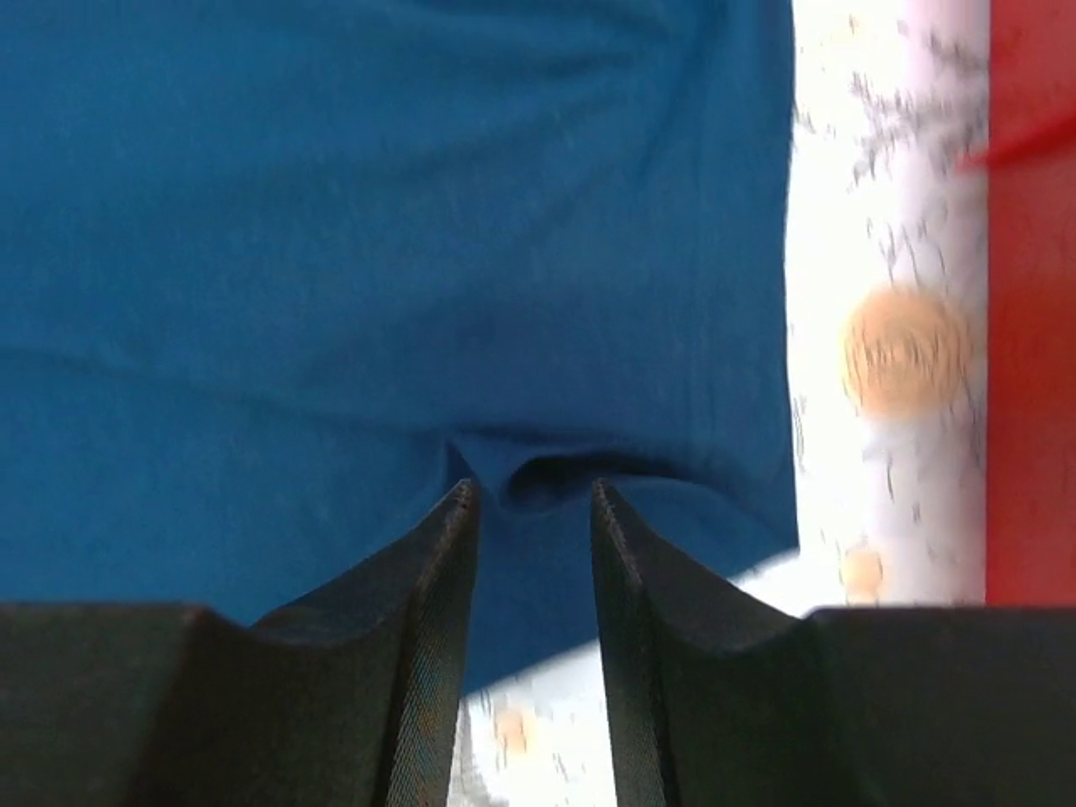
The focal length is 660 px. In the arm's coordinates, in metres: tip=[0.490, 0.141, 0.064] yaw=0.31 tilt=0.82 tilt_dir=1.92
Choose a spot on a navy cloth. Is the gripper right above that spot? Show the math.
Navy cloth: at (345, 256)
Going straight down, the gripper lands at: (541, 470)
Offset right in the image ≈ -0.055 m
Offset up in the image ≈ 0.062 m
Image right, in the arm's axes = (cos(yaw), sin(yaw)) = (cos(0.31), sin(0.31)) = (0.952, 0.305)
Image up, in the arm's axes = (-sin(yaw), cos(yaw)) = (-0.305, 0.952)
Move = offset right * image right + offset up * image up = -0.055 * (0.952, 0.305) + 0.062 * (-0.305, 0.952) = (-0.071, 0.042) m
Target = tip + move = (0.490, 0.141) + (-0.071, 0.042) = (0.419, 0.183) m
Length of the move = sqrt((-0.071)^2 + 0.042^2) = 0.082 m
Lined up (within 0.02 m)? 0.082 >= 0.02, so no
